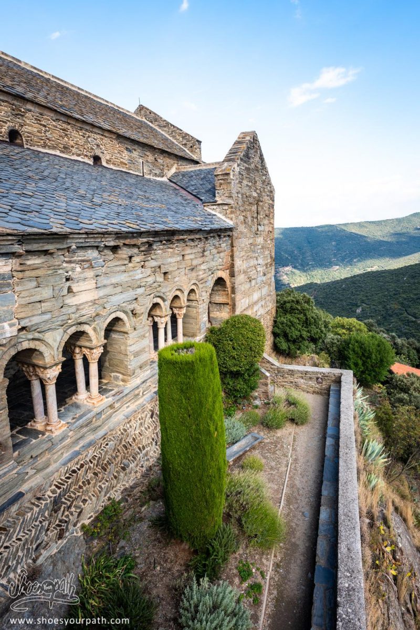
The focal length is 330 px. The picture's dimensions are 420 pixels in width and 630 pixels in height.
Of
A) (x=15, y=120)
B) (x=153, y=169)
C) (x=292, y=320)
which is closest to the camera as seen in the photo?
(x=15, y=120)

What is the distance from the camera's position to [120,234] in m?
6.06

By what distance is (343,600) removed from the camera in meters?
4.43

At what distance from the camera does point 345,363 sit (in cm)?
1922

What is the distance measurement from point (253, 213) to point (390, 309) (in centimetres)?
2929

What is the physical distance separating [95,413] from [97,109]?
1038cm

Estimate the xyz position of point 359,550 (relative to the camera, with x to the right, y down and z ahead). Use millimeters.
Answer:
(2299, 3607, 5137)

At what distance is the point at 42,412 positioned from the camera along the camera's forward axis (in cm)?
546

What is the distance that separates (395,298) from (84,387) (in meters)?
38.2

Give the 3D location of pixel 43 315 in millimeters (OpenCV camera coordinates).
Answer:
(-2452, 0, 4926)

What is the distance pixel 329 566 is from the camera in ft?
17.8

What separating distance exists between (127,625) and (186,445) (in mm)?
2294

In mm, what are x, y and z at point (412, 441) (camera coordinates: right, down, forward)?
(7086, 4400, 11695)

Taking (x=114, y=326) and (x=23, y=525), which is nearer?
(x=23, y=525)

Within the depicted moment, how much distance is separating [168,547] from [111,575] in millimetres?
1064

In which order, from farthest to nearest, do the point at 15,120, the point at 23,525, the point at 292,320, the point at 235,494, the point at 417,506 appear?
1. the point at 292,320
2. the point at 417,506
3. the point at 15,120
4. the point at 235,494
5. the point at 23,525

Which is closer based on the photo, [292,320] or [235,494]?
[235,494]

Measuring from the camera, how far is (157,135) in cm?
1422

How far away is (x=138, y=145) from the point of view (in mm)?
11836

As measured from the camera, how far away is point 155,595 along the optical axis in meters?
5.03

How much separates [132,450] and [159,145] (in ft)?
35.5

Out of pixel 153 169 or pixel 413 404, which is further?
pixel 413 404

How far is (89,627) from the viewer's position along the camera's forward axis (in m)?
4.47
